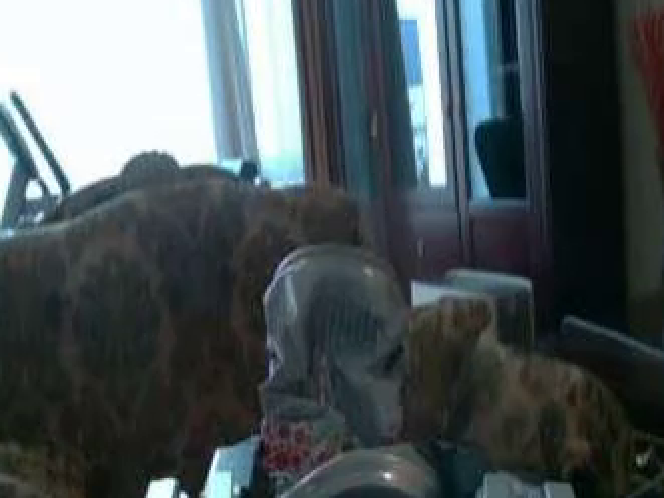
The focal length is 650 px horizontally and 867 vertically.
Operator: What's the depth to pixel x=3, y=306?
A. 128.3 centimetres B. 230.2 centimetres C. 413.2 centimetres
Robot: A
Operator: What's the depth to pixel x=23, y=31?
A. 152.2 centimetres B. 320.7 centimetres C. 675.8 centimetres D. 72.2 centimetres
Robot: B
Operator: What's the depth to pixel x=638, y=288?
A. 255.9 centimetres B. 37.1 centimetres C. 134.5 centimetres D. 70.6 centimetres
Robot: A
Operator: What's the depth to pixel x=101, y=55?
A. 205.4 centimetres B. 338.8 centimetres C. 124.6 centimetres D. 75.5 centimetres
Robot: B
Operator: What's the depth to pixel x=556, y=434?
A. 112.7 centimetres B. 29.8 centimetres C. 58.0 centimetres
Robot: A
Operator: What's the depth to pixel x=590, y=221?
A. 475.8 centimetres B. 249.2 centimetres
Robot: B
